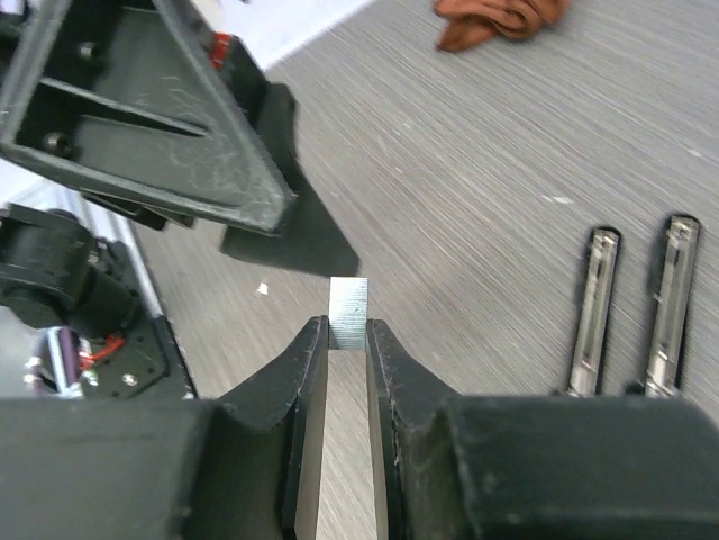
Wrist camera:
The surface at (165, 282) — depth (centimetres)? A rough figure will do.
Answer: 48 centimetres.
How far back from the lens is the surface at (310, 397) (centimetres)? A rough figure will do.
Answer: 8 centimetres.
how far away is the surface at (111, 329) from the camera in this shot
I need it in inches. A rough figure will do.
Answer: 17 inches.
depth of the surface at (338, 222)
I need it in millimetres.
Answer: 457 millimetres.
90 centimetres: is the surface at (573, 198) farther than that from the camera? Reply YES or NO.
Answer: NO.
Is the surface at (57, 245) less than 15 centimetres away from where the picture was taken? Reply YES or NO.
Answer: NO.
